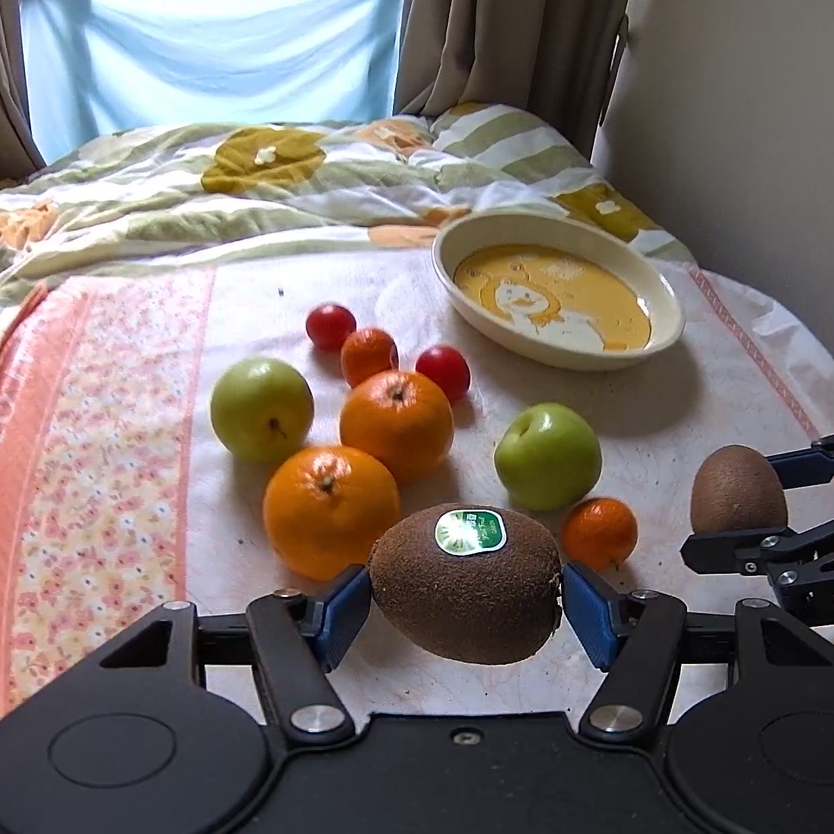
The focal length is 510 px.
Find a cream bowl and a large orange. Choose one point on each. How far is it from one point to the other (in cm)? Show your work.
Cream bowl: pixel (480, 231), depth: about 40.3 cm
Large orange: pixel (330, 501), depth: about 19.7 cm
Gap in the image plane: about 22.2 cm
Depth gap = 40.3 - 19.7 = 20.6 cm
Total distance = sqrt(gap in the image plane^2 + depth gap^2) = sqrt(22.2^2 + 20.6^2) = 30.3 cm
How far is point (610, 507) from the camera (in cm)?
24.0
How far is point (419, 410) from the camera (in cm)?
24.2
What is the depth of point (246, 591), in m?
0.21
